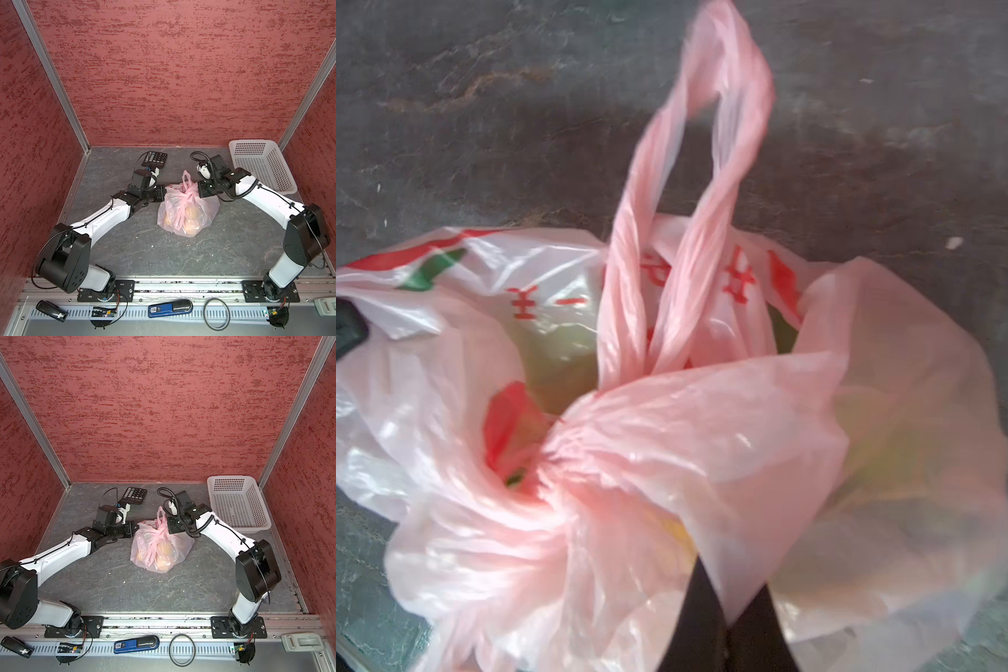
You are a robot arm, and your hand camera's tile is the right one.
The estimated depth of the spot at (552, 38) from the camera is 28 cm.
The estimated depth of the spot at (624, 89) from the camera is 26 cm.
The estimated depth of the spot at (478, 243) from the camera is 15 cm.
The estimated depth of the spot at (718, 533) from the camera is 8 cm.
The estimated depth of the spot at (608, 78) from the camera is 26 cm.
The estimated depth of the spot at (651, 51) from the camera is 25 cm.
